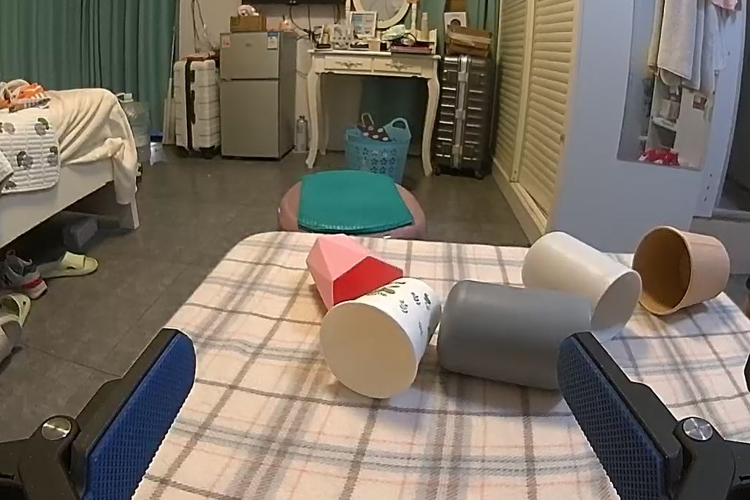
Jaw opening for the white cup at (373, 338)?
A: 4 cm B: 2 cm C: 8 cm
C: 8 cm

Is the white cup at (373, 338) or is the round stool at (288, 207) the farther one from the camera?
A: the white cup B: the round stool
B: the round stool

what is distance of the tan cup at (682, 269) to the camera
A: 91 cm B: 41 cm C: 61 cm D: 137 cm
B: 41 cm

